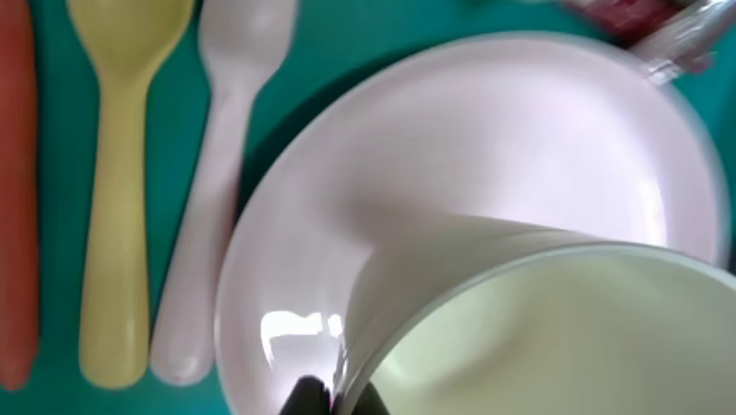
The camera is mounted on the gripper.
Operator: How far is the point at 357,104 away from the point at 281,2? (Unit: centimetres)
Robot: 3.6 centimetres
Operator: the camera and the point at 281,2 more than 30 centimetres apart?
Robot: no
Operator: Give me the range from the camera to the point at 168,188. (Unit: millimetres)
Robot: 171 millimetres
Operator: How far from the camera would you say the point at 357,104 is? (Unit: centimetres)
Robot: 16.6 centimetres
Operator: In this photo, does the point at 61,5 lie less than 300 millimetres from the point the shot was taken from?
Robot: yes
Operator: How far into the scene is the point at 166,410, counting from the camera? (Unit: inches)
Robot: 7.8 inches
